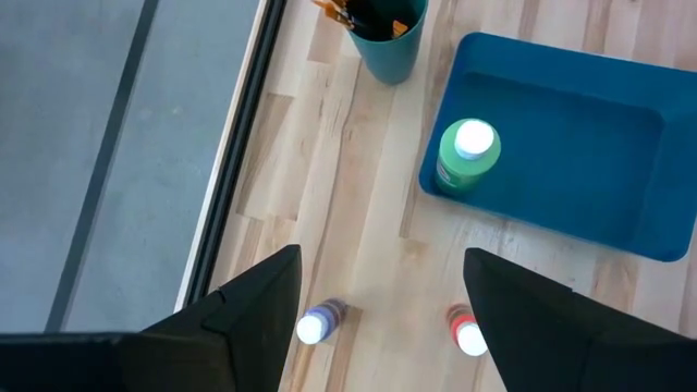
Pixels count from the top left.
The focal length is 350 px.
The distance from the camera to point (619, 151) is 0.4 m.
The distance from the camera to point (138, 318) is 1.4 m.
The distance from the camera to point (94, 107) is 1.6 m.
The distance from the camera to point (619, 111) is 0.4 m.
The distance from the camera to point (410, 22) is 0.4 m.
